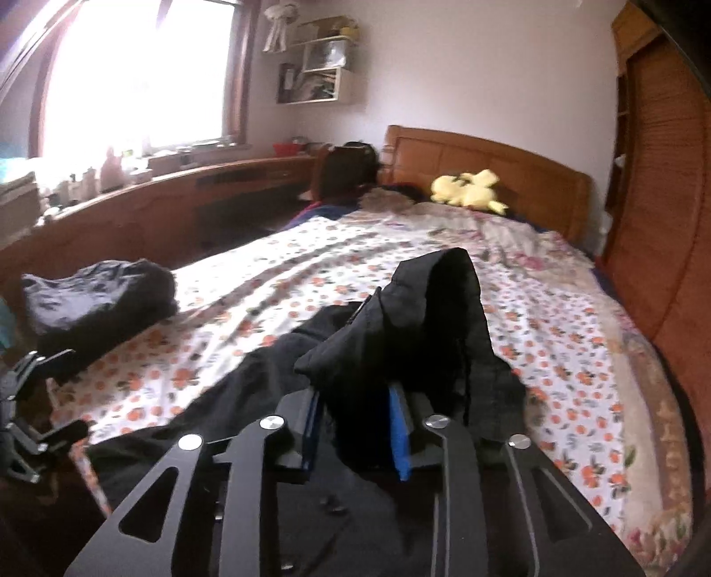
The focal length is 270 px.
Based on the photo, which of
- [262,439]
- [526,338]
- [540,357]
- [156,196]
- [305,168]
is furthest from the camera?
[305,168]

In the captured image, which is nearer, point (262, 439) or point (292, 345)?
point (262, 439)

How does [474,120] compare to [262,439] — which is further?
[474,120]

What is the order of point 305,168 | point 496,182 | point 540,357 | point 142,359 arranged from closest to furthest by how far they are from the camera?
point 142,359 → point 540,357 → point 496,182 → point 305,168

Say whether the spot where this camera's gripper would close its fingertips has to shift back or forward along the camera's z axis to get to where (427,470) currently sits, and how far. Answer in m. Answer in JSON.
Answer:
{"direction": "back", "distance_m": 0.067}

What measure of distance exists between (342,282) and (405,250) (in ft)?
1.140

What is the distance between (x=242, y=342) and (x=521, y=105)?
6.746 feet

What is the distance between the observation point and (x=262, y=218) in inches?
58.84

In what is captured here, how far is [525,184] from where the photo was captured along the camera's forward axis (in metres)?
1.398

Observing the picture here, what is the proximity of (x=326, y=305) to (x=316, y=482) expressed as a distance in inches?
15.87

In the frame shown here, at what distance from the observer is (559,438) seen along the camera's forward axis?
0.320 metres

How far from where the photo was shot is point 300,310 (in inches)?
23.23

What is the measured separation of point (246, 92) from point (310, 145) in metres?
0.748

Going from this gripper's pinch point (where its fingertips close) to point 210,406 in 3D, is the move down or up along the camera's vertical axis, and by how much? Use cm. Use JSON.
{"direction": "down", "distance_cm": 11.6}

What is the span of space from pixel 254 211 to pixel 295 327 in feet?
4.172

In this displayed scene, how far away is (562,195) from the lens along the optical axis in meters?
1.300

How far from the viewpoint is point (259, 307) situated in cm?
57.1

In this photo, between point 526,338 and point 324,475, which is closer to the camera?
point 324,475

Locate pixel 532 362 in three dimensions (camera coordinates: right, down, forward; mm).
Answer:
(376, 130, 485)

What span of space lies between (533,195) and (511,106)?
0.650 meters

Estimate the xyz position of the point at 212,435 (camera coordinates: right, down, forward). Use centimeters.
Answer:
(-19.2, 17.9, 29.9)

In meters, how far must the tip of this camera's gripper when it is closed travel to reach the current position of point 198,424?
0.315

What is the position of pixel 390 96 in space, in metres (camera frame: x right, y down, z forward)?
(0.255, -1.523, 1.602)

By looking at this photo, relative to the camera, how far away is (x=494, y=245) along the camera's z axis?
3.756 feet

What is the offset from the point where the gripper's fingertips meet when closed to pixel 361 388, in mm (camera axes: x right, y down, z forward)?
(1, -2, -24)

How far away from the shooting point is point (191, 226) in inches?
45.12

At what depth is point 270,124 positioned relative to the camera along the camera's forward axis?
5.846ft
